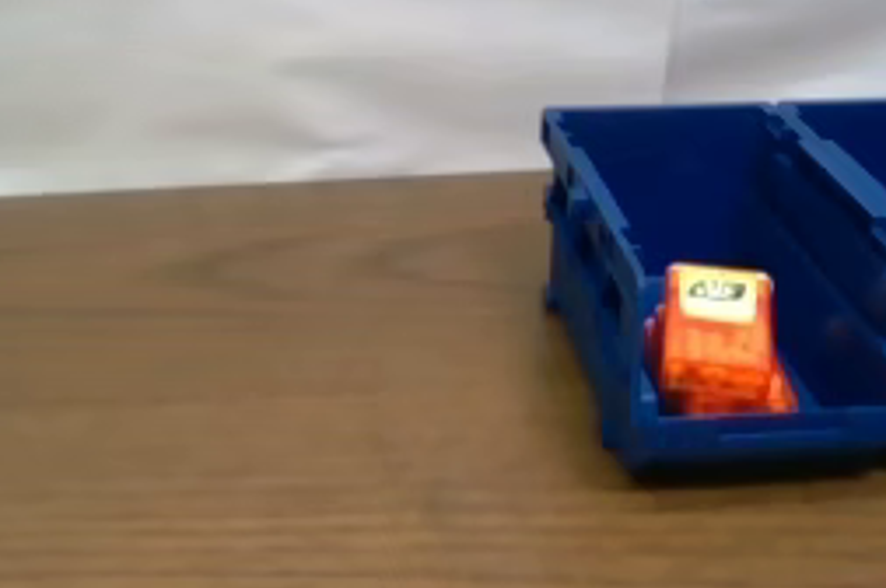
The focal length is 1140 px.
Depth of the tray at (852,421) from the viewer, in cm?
Its depth is about 36.7 centimeters.
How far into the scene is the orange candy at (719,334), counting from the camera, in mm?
It's roughly 388 millimeters from the lens.
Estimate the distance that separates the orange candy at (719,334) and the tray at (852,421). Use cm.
It's about 5.1 centimeters.
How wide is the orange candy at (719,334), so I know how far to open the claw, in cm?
Best guess: 4.2 centimeters.
